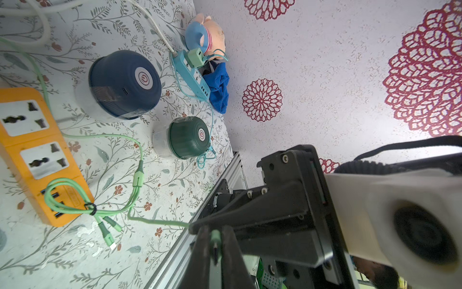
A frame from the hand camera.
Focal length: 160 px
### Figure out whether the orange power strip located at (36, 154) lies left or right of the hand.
Left, I think.

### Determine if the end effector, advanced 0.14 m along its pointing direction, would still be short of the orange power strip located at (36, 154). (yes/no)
No

